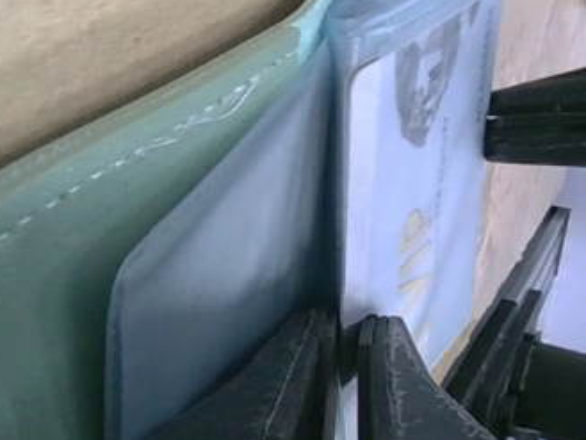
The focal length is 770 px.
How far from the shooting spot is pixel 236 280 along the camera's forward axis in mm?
114

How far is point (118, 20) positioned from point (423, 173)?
8.0cm

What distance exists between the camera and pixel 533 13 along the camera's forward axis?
1.008 feet

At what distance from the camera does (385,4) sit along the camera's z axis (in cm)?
12.6

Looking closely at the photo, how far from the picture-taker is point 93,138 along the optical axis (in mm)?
83

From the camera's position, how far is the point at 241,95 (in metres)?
0.104

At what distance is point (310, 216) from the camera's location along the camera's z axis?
131mm

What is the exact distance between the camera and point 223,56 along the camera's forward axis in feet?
0.339

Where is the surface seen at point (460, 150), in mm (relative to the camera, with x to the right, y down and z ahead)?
(37, -15, 167)

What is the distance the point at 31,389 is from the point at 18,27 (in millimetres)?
37

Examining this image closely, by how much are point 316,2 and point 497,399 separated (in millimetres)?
388

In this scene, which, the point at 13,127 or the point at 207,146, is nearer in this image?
the point at 13,127

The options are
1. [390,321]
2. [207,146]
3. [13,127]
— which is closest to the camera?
[13,127]

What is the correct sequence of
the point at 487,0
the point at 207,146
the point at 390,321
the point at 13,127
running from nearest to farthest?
the point at 13,127
the point at 207,146
the point at 390,321
the point at 487,0

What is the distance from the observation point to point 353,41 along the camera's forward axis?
117 mm

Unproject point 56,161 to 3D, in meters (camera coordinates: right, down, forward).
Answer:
(-0.023, -0.006, 0.079)

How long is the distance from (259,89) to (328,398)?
56mm

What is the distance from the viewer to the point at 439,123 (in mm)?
152

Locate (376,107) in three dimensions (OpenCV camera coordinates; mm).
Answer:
(14, -19, 127)

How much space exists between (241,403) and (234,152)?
1.29 inches

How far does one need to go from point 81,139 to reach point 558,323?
0.783 m

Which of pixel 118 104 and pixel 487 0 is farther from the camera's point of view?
pixel 487 0
